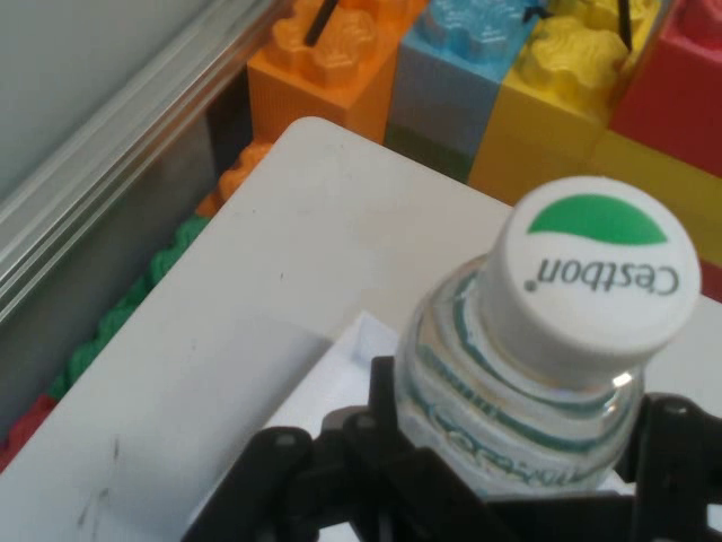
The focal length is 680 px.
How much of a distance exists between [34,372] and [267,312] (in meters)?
0.474

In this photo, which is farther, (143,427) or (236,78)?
(236,78)

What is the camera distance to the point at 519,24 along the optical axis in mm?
883

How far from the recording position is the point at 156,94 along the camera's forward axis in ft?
2.589

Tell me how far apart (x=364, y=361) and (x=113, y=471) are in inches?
8.56

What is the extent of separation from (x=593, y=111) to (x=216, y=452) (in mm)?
613

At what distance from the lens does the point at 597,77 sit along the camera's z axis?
84.8cm

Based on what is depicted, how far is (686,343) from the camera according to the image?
0.639 m

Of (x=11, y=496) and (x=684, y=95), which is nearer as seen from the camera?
(x=11, y=496)

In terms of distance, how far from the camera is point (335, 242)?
66.3 centimetres

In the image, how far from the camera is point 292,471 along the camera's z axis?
0.121 metres

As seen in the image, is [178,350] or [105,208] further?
[105,208]

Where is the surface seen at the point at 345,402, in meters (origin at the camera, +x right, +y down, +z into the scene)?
(-0.014, 0.112, 0.575)

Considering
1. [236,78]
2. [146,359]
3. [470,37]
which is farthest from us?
[236,78]

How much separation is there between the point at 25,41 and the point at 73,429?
367 millimetres

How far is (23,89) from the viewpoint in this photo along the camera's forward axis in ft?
2.203

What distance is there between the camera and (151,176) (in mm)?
976

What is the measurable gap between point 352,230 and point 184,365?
205mm

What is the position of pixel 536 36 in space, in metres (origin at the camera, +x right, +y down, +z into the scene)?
(0.223, -0.299, 0.881)

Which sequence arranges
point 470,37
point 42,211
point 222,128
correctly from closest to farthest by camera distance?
point 42,211
point 470,37
point 222,128

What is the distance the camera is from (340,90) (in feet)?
2.902

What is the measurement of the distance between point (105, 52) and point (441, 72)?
412 millimetres

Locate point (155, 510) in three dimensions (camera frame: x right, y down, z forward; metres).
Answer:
(-0.157, 0.184, 0.524)
